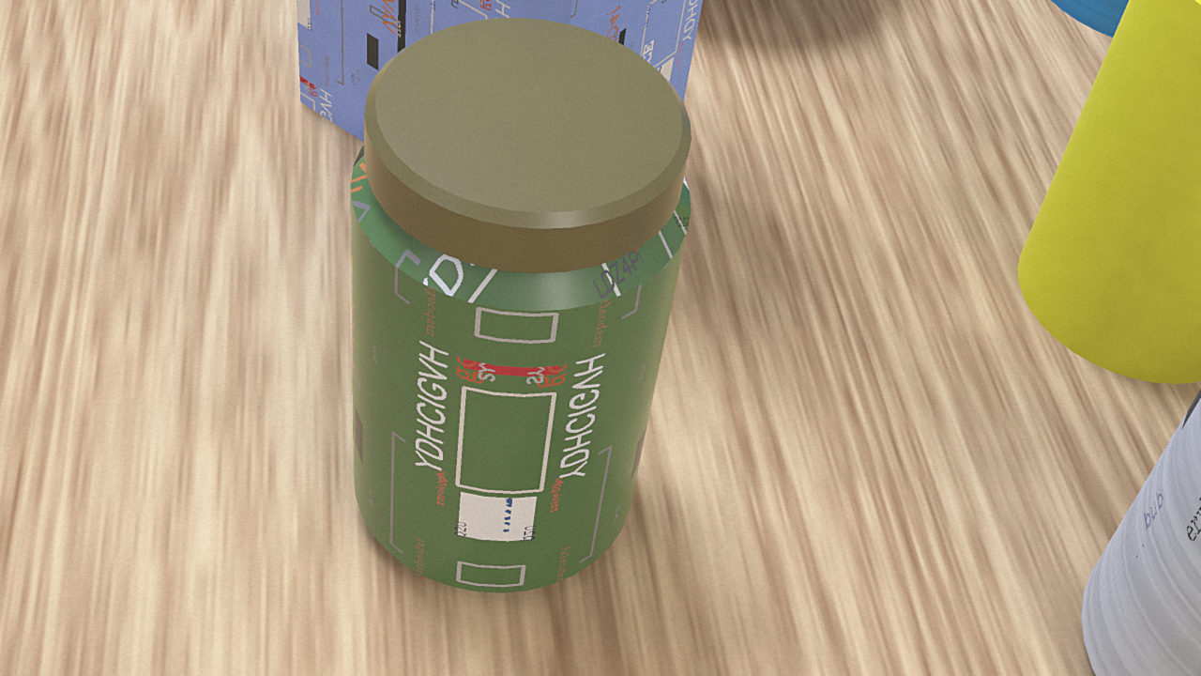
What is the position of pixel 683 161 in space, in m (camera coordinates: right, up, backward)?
(0.015, 0.033, -0.286)

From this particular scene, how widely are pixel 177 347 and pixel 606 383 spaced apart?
142 millimetres

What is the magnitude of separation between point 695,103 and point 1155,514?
216mm

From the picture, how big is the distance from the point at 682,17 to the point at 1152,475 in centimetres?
17.7

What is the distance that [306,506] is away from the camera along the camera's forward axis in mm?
364

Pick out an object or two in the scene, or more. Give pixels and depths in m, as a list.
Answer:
- jar (510, 296): 0.280 m

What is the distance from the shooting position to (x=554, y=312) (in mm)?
282

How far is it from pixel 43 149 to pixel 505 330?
0.22 metres

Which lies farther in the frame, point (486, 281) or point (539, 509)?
point (539, 509)

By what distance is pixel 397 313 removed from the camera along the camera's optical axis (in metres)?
0.29

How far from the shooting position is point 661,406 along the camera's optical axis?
0.40 meters

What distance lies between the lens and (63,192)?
0.43 m

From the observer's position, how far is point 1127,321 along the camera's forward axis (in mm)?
413

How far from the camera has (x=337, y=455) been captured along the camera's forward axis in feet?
1.23

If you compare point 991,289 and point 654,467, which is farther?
point 991,289

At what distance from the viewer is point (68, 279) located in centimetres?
40.6

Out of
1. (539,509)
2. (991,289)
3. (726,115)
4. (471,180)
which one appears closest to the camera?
(471,180)

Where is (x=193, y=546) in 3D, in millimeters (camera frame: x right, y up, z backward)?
(-94, -48, -353)
